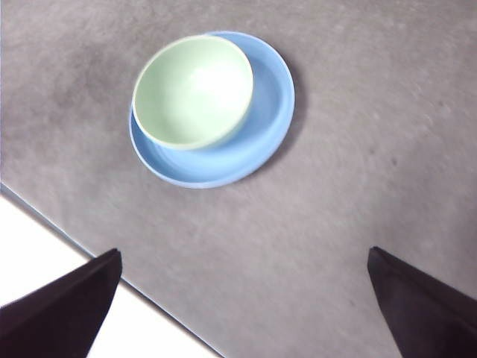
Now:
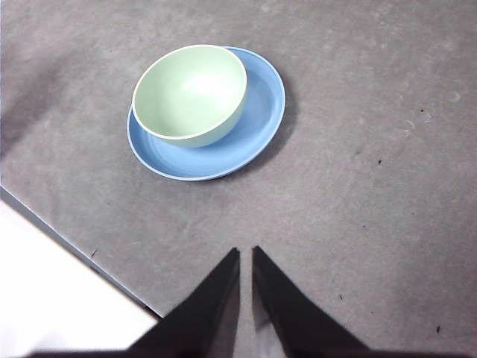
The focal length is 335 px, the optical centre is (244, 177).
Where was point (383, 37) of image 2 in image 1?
[401, 15]
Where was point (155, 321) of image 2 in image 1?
[173, 326]
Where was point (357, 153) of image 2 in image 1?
[371, 152]
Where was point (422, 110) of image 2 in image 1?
[441, 103]
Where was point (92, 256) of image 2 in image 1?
hidden
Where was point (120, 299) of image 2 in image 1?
[137, 304]
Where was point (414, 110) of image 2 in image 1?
[433, 103]
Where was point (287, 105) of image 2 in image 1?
[296, 98]
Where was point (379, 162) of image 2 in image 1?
[394, 162]
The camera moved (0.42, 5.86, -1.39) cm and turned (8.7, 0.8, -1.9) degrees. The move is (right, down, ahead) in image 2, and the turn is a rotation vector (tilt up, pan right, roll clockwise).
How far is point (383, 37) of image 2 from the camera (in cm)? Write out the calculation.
In image 1: (401, 15)
Lens distortion: small
Without the rotation = (401, 15) rotated by (-8.7, -0.8, 1.9) degrees = (391, 79)
Parallax in y = 79 − 37 = 42 px
Pixels from centre = 79 − 177 = -98 px
Depth = (focal length × move down − pixels from centre × move ahead) / parallax = (335 × 5.86 − (-98) × (-1.39)) / 42 = (1963.1 − 136.22) / 42 = 1826.88 / 42 = 43.5 cm
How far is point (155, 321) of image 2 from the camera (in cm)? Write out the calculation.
In image 1: (173, 326)
Lens distortion: small
Without the rotation = (173, 326) rotated by (-8.7, -0.8, 1.9) degrees = (156, 390)
Parallax in y = 390 − 321 = 69 px
Pixels from centre = 390 − 177 = 213 px
Depth = (focal length × move down − pixels from centre × move ahead) / parallax = (335 × 5.86 − 213 × (-1.39)) / 69 = (1963.1 − (-296.07)) / 69 = 2259.17 / 69 = 32.7 cm
